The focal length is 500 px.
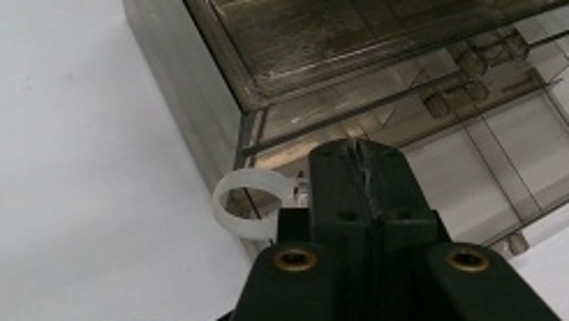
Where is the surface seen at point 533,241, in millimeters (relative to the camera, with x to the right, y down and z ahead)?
(140, 46, 272)

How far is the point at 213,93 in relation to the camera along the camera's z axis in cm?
17.6

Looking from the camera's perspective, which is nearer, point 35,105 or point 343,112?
point 343,112

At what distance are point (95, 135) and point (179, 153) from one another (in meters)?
0.041

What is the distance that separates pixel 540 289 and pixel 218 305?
171 millimetres

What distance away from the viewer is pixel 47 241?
0.229 metres

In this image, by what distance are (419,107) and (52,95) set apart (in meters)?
0.182

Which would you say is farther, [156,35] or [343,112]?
[156,35]

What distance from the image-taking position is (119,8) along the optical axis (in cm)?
29.0

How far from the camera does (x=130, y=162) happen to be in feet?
0.827

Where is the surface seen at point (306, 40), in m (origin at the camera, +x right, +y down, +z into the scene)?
(0.008, -0.041, 0.173)

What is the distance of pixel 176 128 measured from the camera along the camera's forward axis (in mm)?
264

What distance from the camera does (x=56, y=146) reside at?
0.249 m

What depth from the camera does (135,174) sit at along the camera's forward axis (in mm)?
250

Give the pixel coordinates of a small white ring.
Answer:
[244, 206]

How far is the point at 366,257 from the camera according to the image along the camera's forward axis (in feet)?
0.278

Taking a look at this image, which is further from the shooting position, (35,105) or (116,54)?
(116,54)

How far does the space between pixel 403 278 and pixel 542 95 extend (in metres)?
0.283
